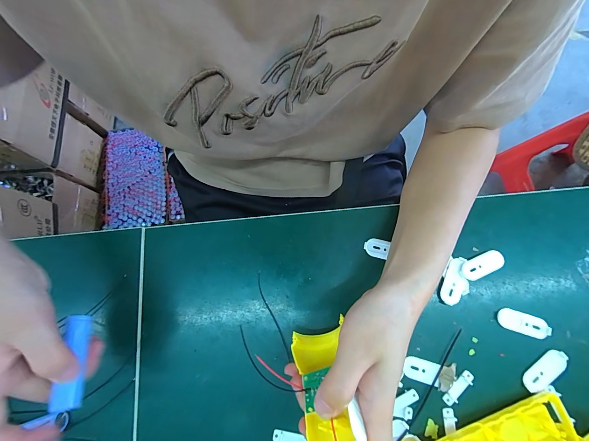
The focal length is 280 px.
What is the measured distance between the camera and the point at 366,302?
0.204 m

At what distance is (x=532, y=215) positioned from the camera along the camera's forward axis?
30.8cm

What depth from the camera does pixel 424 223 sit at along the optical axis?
0.245 metres

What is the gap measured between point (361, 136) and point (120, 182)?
3.339 ft

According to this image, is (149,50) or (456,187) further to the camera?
(456,187)

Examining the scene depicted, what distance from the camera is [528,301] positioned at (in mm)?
287

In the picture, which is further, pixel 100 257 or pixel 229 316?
pixel 100 257

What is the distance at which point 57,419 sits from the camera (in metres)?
0.249

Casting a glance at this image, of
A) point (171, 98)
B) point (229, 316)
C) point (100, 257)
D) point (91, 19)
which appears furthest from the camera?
point (100, 257)

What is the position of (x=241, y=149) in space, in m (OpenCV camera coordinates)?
(-0.060, -0.079, 0.308)

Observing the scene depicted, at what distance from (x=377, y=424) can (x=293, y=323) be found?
125 millimetres

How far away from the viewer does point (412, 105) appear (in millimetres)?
286

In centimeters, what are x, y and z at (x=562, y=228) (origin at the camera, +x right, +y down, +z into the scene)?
(29.3, 0.9, 30.2)

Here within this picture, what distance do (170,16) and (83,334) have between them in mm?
244

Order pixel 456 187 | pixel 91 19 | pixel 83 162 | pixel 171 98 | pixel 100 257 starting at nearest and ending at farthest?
1. pixel 91 19
2. pixel 171 98
3. pixel 456 187
4. pixel 100 257
5. pixel 83 162

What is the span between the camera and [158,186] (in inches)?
40.94

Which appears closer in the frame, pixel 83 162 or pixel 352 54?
pixel 352 54

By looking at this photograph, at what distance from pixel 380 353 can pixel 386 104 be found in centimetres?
23.9

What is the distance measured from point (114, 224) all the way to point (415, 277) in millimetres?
1081

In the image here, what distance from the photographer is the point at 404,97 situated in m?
0.277

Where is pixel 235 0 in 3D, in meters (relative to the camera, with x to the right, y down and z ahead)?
(-0.037, -0.137, 0.172)

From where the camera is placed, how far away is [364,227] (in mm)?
307

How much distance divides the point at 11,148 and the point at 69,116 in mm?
289
